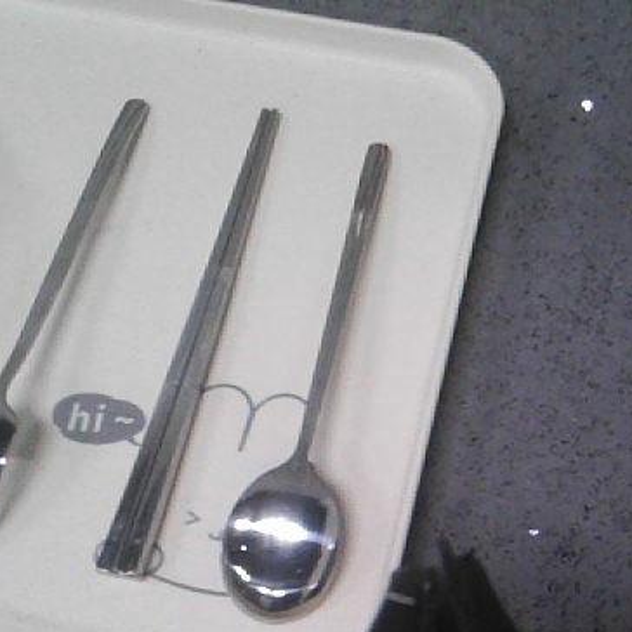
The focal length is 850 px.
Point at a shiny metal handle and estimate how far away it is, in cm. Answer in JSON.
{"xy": [131, 539], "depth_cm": 27.6}
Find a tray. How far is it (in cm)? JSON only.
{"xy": [16, 85], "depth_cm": 35.2}
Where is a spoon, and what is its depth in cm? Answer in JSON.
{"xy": [282, 539], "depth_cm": 26.6}
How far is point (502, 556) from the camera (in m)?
0.277
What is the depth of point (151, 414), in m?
0.296
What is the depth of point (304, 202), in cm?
33.1
